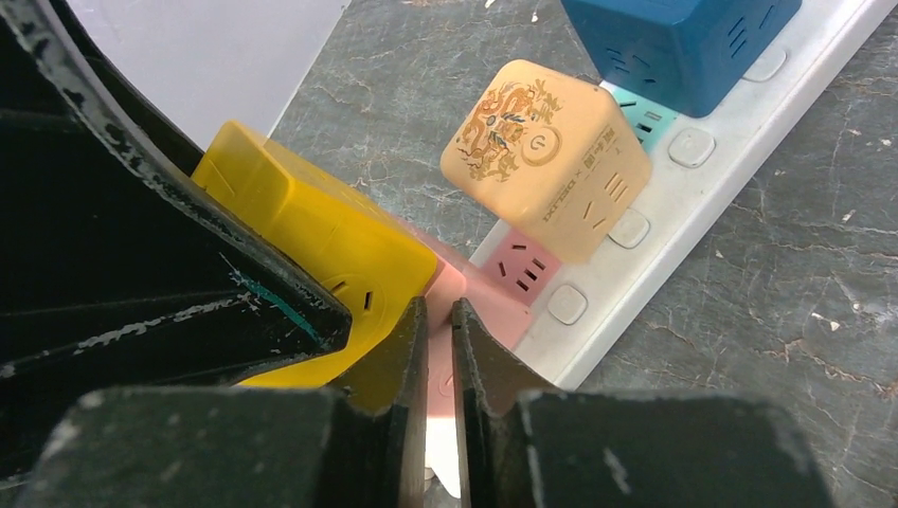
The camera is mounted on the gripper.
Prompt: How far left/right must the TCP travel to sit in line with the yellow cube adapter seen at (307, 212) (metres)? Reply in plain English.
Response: The sideways correction needed to align the end effector with the yellow cube adapter seen at (307, 212) is 0.033 m to the left.

